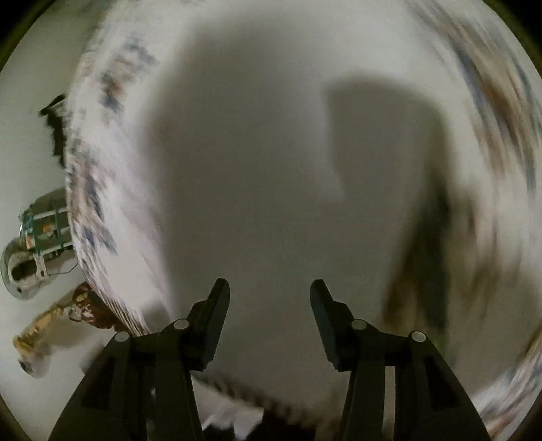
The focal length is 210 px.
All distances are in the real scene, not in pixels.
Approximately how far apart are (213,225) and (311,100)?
0.09 m

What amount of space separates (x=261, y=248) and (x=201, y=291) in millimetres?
69

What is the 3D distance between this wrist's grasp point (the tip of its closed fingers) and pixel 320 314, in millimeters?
46

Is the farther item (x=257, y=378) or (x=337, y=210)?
(x=257, y=378)

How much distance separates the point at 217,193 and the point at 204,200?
0.01 meters

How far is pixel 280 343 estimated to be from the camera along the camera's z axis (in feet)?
0.43

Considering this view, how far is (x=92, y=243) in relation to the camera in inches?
9.04

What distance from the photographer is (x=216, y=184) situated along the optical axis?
0.12 m

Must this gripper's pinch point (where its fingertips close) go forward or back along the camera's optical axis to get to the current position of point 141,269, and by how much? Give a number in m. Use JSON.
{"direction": "forward", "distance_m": 0.051}

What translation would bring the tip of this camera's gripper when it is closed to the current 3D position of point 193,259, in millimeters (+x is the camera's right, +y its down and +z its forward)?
(-56, -16, 11)

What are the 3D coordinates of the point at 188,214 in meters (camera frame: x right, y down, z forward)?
(-0.055, -0.011, 0.133)

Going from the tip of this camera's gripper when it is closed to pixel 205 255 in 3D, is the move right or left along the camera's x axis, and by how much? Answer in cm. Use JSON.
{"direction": "left", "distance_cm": 4.5}

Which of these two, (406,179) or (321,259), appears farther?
(321,259)

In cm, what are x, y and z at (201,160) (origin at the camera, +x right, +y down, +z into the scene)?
(-4.3, -4.4, 12.1)

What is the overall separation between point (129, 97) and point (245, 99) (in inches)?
5.69

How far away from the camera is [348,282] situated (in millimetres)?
102

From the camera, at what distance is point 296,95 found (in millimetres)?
88

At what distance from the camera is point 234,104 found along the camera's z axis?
0.10 m

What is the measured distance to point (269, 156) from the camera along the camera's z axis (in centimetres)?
10.2

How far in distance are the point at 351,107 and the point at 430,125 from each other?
4.1 cm

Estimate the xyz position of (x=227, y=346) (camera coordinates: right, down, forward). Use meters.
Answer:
(-0.037, 0.100, 0.157)

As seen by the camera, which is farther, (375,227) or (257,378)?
(257,378)

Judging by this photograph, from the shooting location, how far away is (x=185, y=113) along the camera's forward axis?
117mm

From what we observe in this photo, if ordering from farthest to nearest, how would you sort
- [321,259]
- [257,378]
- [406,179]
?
1. [257,378]
2. [321,259]
3. [406,179]

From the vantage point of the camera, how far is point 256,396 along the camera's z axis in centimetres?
16.8

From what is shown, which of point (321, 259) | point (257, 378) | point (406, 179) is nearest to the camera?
point (406, 179)

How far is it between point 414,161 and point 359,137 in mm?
28
